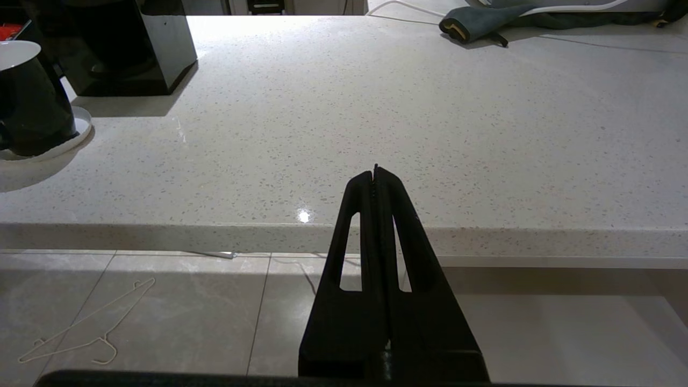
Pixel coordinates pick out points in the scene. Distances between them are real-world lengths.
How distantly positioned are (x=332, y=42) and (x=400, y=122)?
241 millimetres

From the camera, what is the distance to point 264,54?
0.518 metres

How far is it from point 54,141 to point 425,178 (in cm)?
38.3

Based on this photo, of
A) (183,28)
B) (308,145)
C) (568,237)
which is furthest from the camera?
(183,28)

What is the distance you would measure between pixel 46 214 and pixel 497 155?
16.30 inches

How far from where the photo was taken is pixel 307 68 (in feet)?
1.584

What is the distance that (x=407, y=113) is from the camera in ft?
1.324

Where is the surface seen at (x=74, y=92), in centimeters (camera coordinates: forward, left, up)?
(44.9, 35.7, 13.8)

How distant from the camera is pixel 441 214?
0.962 feet

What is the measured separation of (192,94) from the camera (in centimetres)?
43.2

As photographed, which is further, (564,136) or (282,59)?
(282,59)

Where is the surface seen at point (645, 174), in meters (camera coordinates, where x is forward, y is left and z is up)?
(0.326, -0.282, 0.022)

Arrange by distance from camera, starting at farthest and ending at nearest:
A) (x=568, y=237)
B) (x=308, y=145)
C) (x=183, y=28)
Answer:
(x=183, y=28)
(x=308, y=145)
(x=568, y=237)

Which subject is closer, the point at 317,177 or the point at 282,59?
the point at 317,177

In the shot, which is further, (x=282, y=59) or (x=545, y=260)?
(x=282, y=59)

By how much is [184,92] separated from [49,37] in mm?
155

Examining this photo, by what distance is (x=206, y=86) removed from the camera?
0.448 meters

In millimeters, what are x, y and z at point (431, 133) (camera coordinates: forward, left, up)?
(376, -92, 70)

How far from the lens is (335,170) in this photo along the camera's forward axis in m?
0.333

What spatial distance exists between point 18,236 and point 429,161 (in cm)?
36.5

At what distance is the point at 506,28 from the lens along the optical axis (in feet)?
1.947

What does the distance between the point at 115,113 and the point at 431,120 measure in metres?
0.368

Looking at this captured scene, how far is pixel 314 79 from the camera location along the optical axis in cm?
46.0
